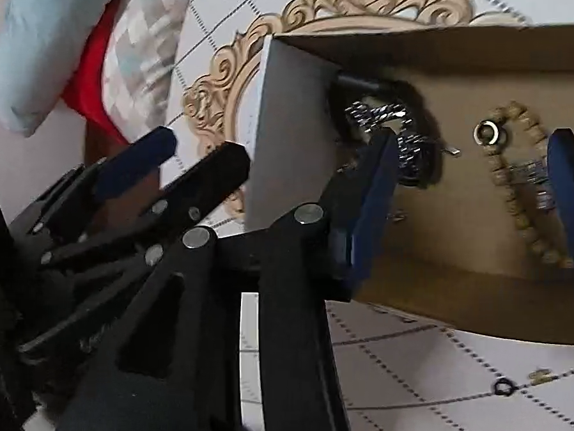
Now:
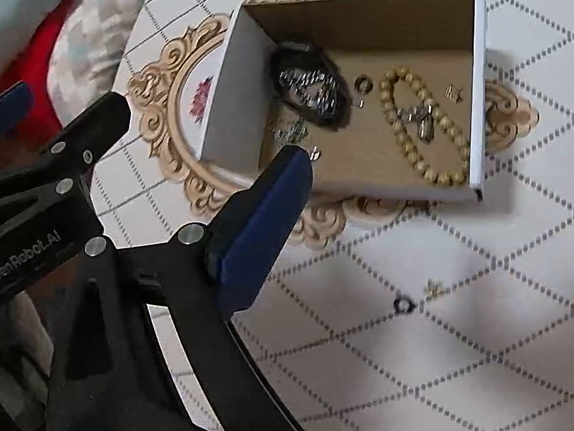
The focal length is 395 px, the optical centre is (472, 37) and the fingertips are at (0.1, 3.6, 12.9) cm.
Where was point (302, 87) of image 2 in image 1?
[375, 128]
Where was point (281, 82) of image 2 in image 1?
[347, 118]
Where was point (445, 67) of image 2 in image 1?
out of view
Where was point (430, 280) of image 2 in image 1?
[538, 368]
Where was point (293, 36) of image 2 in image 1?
[359, 61]
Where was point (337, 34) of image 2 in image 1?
[422, 54]
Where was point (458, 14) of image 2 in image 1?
out of view
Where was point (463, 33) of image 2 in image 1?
out of view
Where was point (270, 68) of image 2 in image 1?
[330, 101]
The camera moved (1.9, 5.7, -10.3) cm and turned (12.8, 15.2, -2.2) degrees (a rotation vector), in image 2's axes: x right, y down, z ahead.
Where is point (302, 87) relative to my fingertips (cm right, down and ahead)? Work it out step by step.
Match in image 1: (375, 128)
Lens distortion: large, but it mostly cancels out here
Corrected for the turn = (375, 128) rotated by (-12.8, -15.2, 2.2) degrees = (232, 239)
Shift in y = 239 - 87 = 152 px
Pixels from centre = 239 - 37 = 202 px
Depth = (focal length * move down - pixels from centre * move ahead) / shift = (395 * 5.7 - 202 * (-10.3)) / 152 = (2251.5 - (-2080.6)) / 152 = 4332.1 / 152 = 28.5 cm
Right of the camera: about -13.2 cm
Down from the camera: about 3.9 cm
From the fingertips = (right, down, depth) - fingertips = (-13.2, 3.9, 28.5) - (0.1, 3.6, 12.9) = (-13.3, 0.3, 15.6) cm
Would closing now pinch that exact spot? no
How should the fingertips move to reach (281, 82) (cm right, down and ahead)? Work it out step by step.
Match in image 1: (347, 118)
Lens distortion: large, but it mostly cancels out here
Corrected for the turn = (347, 118) rotated by (-12.8, -15.2, 2.2) degrees = (195, 228)
Shift in y = 228 - 82 = 146 px
Pixels from centre = 228 - 37 = 191 px
Depth = (focal length * move down - pixels from centre * move ahead) / shift = (395 * 5.7 - 191 * (-10.3)) / 146 = (2251.5 - (-1967.3)) / 146 = 4218.8 / 146 = 28.9 cm
Right of the camera: about -15.3 cm
Down from the camera: about 3.6 cm
From the fingertips = (right, down, depth) - fingertips = (-15.3, 3.6, 28.9) - (0.1, 3.6, 12.9) = (-15.4, 0.0, 16.0) cm
Would closing now pinch that exact spot? no
